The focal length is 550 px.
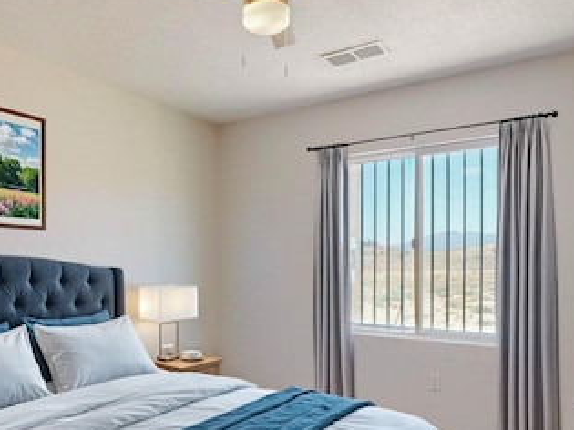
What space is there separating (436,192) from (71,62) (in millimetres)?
2725

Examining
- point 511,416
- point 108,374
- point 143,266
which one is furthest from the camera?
point 143,266

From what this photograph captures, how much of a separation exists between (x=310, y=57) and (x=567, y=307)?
228 centimetres

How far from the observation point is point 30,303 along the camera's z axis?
3.27 m

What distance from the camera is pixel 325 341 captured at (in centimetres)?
437

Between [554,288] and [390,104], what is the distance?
1756 mm

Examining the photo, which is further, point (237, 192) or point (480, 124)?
point (237, 192)

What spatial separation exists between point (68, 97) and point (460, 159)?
110 inches

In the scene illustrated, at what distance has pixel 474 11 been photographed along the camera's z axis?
3083 mm

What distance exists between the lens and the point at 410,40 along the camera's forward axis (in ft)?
11.3

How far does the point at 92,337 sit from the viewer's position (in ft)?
10.3

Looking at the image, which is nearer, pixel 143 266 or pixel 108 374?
pixel 108 374

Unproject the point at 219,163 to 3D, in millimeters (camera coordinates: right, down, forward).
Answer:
(-647, -473, 5201)

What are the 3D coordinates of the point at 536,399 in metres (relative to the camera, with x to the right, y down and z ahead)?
(1.60, 1.20, 3.58)

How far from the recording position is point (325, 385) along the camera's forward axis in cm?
435

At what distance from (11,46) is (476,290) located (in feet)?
11.4

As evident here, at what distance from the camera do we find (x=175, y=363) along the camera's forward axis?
13.1 ft

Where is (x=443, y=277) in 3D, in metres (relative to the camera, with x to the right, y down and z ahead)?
(1.15, 0.48, 4.14)

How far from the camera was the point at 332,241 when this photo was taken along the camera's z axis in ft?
14.5

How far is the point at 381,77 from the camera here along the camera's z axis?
13.4ft

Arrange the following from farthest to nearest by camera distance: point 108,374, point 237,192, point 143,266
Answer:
point 237,192 → point 143,266 → point 108,374

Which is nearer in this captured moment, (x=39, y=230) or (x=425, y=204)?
(x=39, y=230)

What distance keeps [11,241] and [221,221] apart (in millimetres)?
2113
